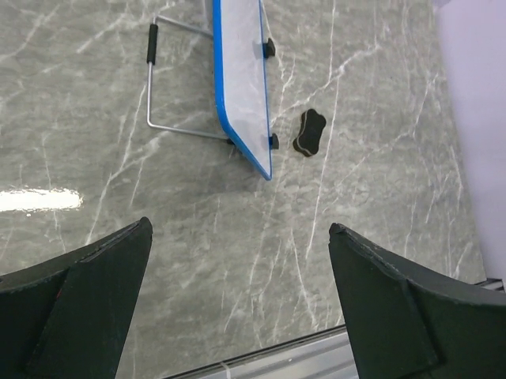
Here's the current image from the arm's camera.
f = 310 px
Could you tell me the width of the eraser? Tell me briefly.
Answer: Looks like 3.7 cm.
From the board located at [241, 80], how far is the eraser located at [310, 132]? Tell me briefly.
Answer: That's roughly 21.1 cm.
I'm trying to figure out if the board or the eraser is closer to the camera. Which? Tell me briefly.
Answer: The board is nearer the lens.
